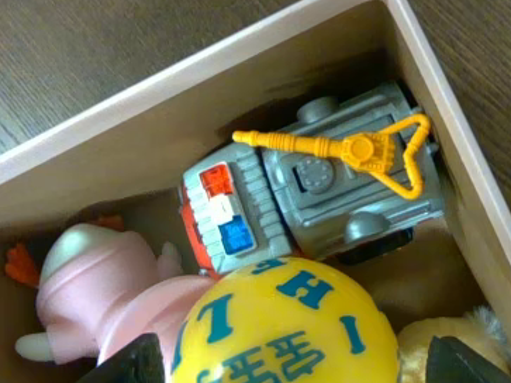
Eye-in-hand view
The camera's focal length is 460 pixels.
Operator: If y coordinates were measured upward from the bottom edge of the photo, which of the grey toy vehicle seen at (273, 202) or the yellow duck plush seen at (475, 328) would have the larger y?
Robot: the grey toy vehicle
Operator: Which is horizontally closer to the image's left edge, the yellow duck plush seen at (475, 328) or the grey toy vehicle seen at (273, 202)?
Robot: the grey toy vehicle
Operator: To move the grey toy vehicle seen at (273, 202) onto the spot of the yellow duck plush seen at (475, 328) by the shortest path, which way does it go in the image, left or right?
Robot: right
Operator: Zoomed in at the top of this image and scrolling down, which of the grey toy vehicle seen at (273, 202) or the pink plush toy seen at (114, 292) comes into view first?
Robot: the grey toy vehicle
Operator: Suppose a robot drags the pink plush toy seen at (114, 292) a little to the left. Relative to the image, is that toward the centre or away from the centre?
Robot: away from the centre
